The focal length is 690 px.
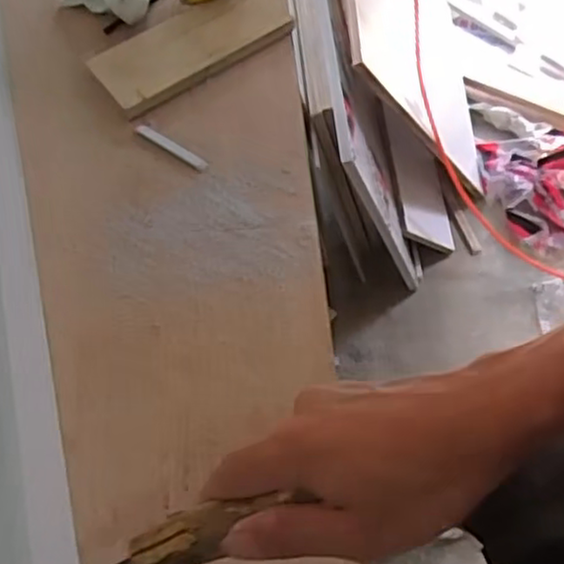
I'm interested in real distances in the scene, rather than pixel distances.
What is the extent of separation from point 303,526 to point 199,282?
316 mm

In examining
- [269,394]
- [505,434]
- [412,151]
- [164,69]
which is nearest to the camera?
[505,434]

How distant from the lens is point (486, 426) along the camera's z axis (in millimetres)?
274

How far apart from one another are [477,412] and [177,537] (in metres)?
0.149

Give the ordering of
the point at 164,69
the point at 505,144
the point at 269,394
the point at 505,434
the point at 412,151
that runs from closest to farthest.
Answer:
the point at 505,434, the point at 269,394, the point at 164,69, the point at 412,151, the point at 505,144

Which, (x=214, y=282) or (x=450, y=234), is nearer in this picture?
(x=214, y=282)

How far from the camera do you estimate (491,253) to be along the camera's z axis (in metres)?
1.588

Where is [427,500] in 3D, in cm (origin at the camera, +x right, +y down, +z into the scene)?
(5.7, 8.5, 27.0)

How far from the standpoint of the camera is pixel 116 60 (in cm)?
69.5

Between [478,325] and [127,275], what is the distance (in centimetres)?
113.6

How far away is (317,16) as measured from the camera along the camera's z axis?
4.359 feet

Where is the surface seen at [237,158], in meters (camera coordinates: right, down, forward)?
(-0.042, -0.115, 0.643)

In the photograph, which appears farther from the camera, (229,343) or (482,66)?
(482,66)

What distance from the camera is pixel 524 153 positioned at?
169.7 centimetres

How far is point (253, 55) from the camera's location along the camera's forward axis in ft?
2.311

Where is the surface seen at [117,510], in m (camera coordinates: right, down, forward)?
(-0.114, 0.158, 0.486)

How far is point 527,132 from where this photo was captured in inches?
67.76

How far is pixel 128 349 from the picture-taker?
1.817ft

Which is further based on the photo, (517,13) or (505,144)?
(517,13)

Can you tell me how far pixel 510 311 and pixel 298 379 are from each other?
114.2 centimetres

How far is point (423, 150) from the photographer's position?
5.073ft

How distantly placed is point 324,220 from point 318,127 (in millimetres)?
285

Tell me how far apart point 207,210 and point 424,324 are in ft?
3.375
